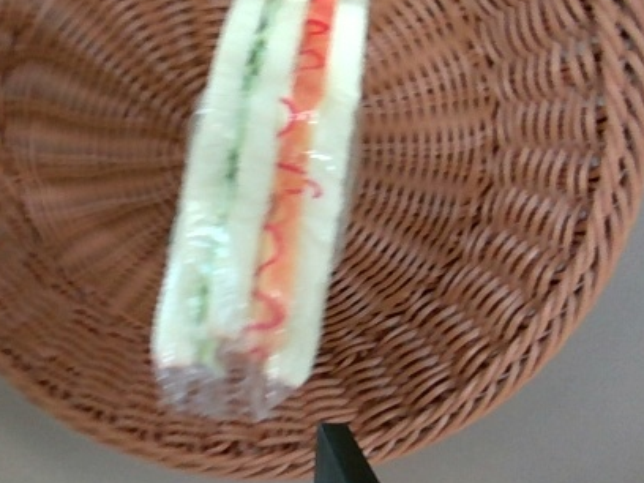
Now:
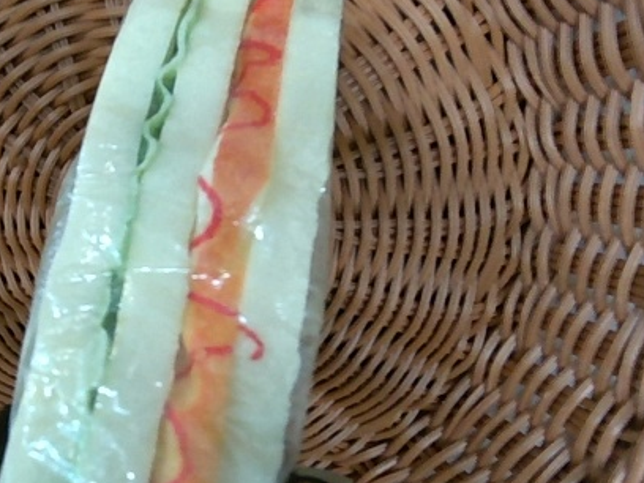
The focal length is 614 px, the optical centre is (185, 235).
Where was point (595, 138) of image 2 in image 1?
[534, 82]
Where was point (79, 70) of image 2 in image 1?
[192, 43]
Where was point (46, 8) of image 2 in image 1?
[170, 3]
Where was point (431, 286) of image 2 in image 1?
[431, 193]
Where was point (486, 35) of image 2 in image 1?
[464, 17]
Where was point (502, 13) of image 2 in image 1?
[474, 2]
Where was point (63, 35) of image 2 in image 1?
[182, 20]
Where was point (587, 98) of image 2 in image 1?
[528, 55]
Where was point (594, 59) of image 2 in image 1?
[529, 30]
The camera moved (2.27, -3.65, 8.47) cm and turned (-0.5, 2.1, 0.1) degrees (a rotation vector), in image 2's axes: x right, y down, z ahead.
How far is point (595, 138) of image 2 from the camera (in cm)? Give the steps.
Same point in image 1: (534, 82)
Lens distortion: small
With the camera's turn undone = (534, 82) rotated by (0.5, -2.1, -0.1) degrees = (505, 79)
Disparity in x = 505 - 595 = -90 px
Pixels from centre = 505 - 185 = 320 px
Depth = (focal length · move right - pixels from centre · move ahead) / disparity = (614 · 2.27 - 320 · 8.47) / (-90) = (1393.78 - 2710.4) / (-90) = -1316.62 / (-90) = 14.6 cm
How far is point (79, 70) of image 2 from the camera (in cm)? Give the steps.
Same point in image 1: (192, 43)
Lens distortion: small
With the camera's turn undone = (192, 43) rotated by (0.5, -2.1, -0.1) degrees = (169, 37)
Disparity in x = 169 - 79 = 90 px
Pixels from centre = 169 - 185 = -16 px
Depth = (focal length · move right - pixels from centre · move ahead) / disparity = (614 · 2.27 - (-16) · 8.47) / 90 = (1393.78 - (-135.52)) / 90 = 1529.3 / 90 = 17.0 cm
